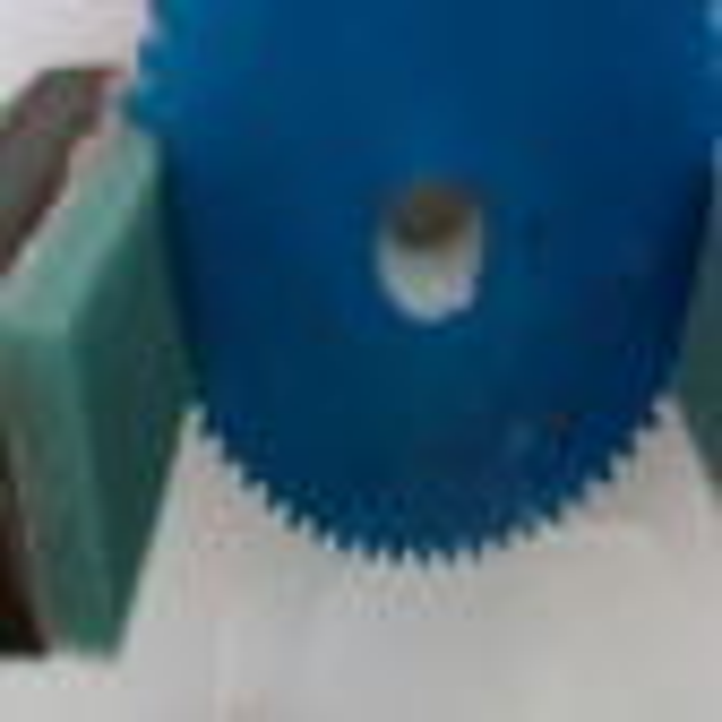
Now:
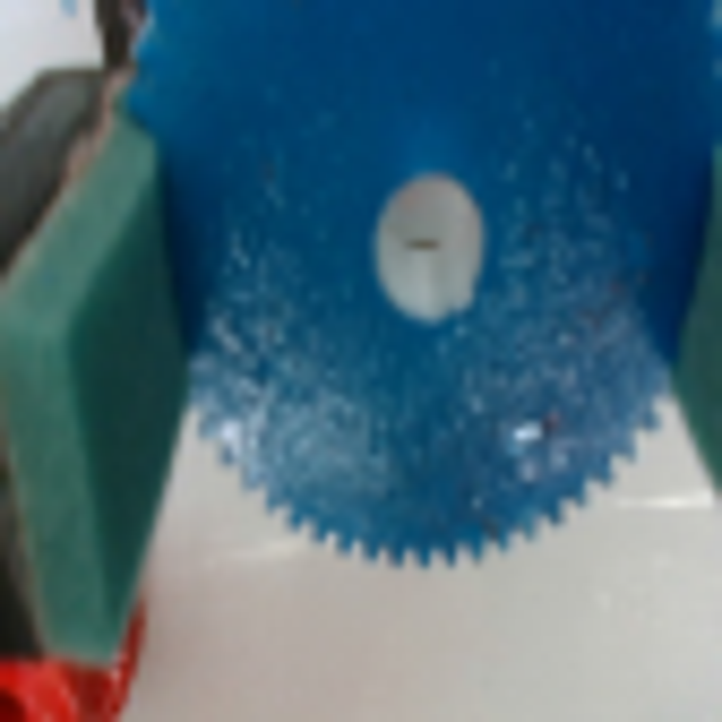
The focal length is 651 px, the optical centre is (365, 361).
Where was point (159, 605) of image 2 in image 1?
out of view
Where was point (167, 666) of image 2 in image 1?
out of view
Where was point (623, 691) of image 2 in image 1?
out of view
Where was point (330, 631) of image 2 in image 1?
out of view
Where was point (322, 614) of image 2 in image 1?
out of view
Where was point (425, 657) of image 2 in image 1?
out of view
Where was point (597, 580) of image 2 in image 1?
out of view
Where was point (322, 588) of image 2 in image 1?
out of view
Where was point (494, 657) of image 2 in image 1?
out of view
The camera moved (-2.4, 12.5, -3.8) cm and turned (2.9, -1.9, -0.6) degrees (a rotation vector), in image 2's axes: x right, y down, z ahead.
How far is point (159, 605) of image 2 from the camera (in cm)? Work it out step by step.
Match in image 1: out of view, so can't triangulate
Depth by eye ≈ 35.6 cm
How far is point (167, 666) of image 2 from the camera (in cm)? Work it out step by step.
Match in image 1: out of view, so can't triangulate
Depth by eye ≈ 36.4 cm
